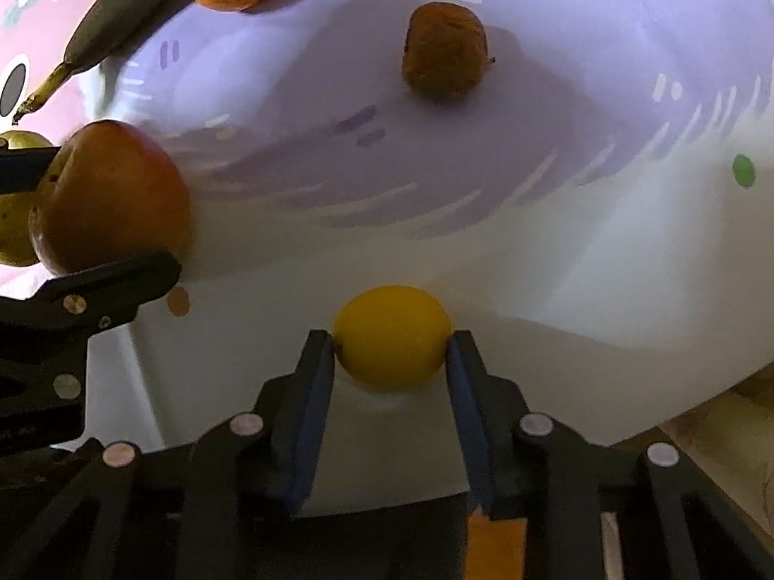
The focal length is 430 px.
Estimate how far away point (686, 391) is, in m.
0.121
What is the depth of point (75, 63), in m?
0.162
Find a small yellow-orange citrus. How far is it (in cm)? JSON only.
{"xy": [391, 336], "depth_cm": 11.7}
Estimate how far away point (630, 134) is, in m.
0.133
